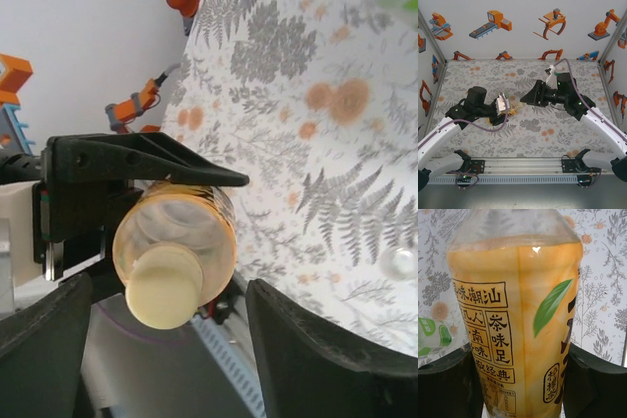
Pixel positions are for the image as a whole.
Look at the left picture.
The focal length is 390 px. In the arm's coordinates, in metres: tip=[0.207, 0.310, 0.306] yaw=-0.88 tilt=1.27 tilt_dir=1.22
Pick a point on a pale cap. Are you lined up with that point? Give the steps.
Pale cap: pixel (162, 285)
Spot straight below the gripper: (167, 283)
Offset right in the image ≈ -0.001 m
Offset up in the image ≈ 0.000 m
Image right, in the arm's axes = (cos(yaw), sin(yaw)) = (cos(-0.88), sin(-0.88)) = (0.637, -0.771)
Image up, in the arm's axes = (-sin(yaw), cos(yaw)) = (0.771, 0.637)
Move = offset right · image right + offset up · image up = -0.001 · (0.637, -0.771) + 0.000 · (0.771, 0.637) = (-0.001, 0.001) m
Goal = tip + move = (0.207, 0.310) + (-0.001, 0.001) = (0.206, 0.311) m
Distance to move = √((-0.001)² + 0.001²) = 0.001 m
Lined up (within 0.02 m)? 0.001 < 0.02, so yes
